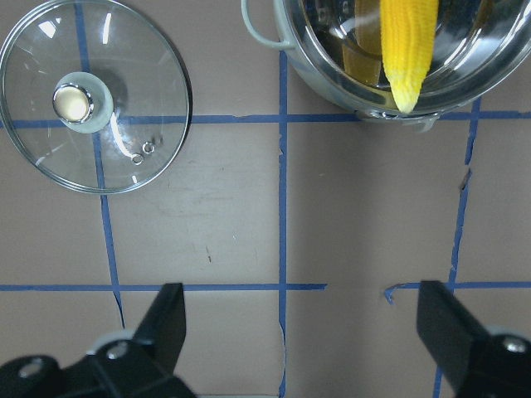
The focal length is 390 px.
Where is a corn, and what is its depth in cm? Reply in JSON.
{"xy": [408, 21], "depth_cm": 30.5}
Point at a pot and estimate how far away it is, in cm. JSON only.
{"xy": [307, 28], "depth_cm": 31.9}
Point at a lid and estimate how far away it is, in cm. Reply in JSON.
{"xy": [96, 94], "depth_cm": 42.1}
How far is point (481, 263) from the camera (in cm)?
52.7
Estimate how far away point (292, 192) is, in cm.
49.0
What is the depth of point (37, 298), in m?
0.53
